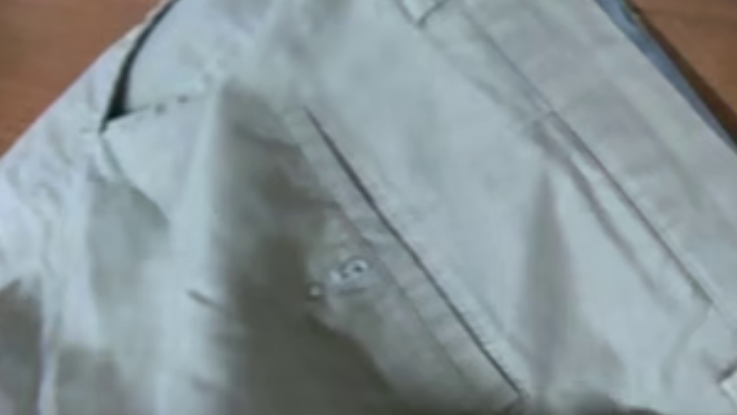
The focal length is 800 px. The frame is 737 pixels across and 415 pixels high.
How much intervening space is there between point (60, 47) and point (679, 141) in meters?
0.29

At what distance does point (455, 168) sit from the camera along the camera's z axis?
0.893ft

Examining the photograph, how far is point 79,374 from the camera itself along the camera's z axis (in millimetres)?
315

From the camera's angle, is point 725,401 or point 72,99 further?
point 72,99

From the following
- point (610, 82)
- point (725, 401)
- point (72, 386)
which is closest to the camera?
point (725, 401)

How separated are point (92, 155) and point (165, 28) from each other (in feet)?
0.19

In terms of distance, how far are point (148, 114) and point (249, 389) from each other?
124 millimetres

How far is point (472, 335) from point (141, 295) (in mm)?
128

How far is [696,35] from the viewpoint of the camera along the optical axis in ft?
0.90

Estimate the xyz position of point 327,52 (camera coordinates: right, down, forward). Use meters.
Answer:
(-0.014, -0.057, 0.303)

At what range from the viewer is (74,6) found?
0.40 metres

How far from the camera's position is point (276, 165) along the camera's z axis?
29.3 centimetres

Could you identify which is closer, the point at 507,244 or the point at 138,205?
the point at 507,244

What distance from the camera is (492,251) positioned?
0.856 ft

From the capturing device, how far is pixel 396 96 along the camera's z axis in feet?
0.95

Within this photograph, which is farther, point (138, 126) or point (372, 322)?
point (138, 126)

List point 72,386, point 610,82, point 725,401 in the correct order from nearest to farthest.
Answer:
1. point 725,401
2. point 610,82
3. point 72,386

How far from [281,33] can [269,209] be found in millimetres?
72

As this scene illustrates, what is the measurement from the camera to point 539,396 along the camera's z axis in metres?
0.25

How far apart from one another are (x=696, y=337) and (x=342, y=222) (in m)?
0.12

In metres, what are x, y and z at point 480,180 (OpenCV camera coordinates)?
(0.038, -0.009, 0.268)

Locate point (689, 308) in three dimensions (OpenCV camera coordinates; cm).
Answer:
(10.0, 3.1, 23.6)

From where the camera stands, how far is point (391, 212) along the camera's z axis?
277 mm
